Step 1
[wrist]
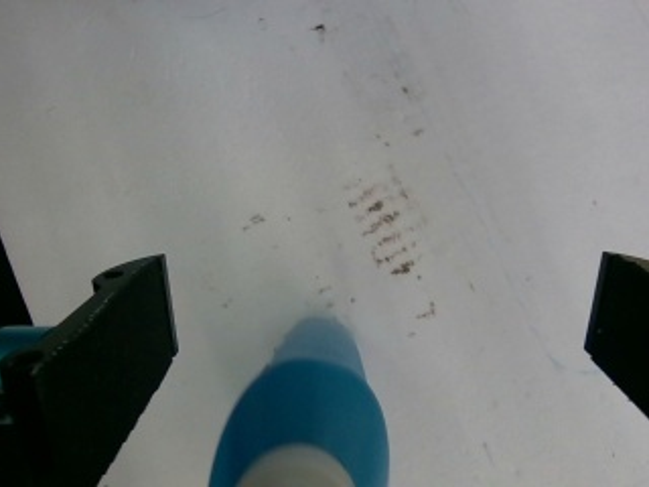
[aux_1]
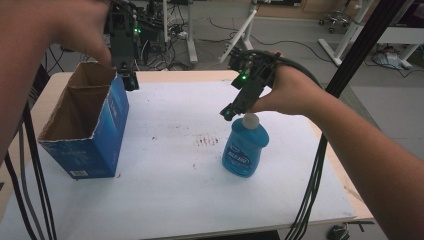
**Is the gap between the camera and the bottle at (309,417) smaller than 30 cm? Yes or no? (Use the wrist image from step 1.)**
yes

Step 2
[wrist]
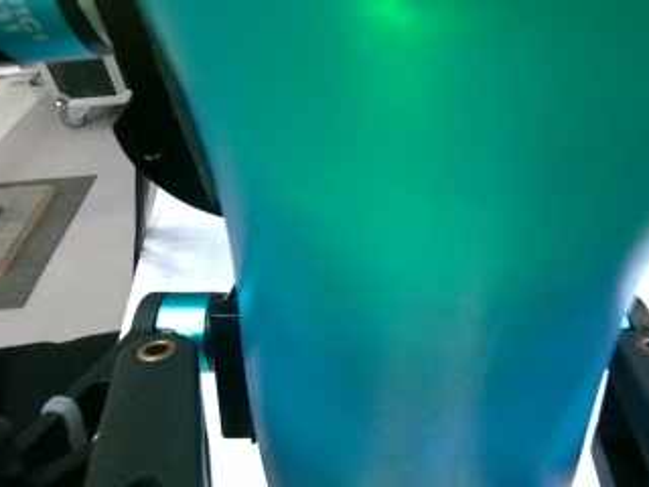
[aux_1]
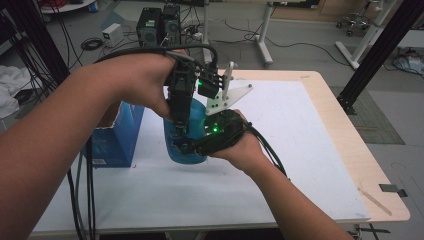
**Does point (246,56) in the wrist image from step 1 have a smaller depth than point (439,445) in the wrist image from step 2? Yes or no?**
no

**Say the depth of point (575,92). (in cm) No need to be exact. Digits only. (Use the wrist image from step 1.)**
31

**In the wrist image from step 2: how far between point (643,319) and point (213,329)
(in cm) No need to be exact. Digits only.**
8

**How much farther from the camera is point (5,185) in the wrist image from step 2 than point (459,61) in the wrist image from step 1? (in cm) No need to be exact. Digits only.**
130

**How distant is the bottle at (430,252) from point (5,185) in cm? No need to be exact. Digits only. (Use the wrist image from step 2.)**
197

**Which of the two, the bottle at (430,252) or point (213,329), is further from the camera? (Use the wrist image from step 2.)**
point (213,329)

